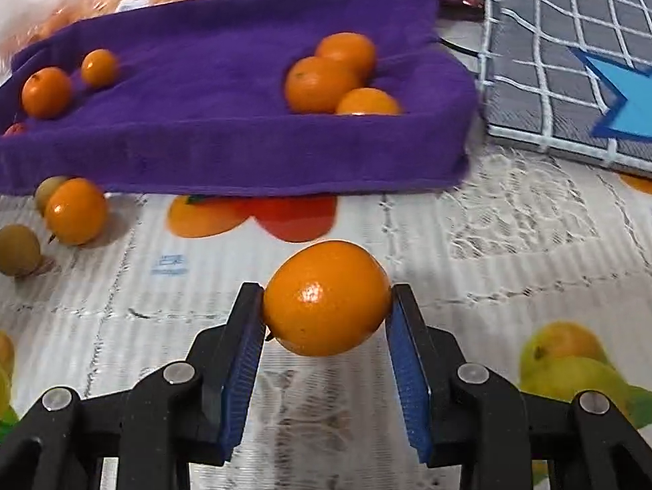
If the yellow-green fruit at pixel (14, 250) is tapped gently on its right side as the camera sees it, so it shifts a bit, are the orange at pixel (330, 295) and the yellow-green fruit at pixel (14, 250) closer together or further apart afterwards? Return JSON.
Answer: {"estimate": "further apart"}
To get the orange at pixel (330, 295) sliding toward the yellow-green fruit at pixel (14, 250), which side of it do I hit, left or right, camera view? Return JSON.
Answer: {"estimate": "right"}
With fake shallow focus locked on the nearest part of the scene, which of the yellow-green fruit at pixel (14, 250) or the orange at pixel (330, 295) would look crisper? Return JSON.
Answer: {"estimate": "the orange"}
